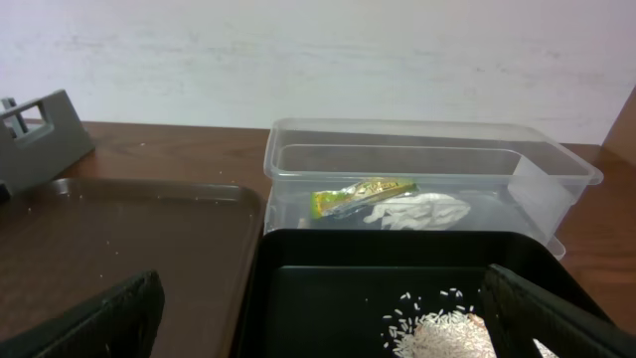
Must the jaws be moved left so they line up with the brown tray at (91,230)?
yes
Looking at the gripper, is the black tray at (332,278) off to its left or its right?
right
Sideways move to line up with the yellow-green snack wrapper at (339,202), please. A rough figure will do. Spell it out.
three centimetres to the right
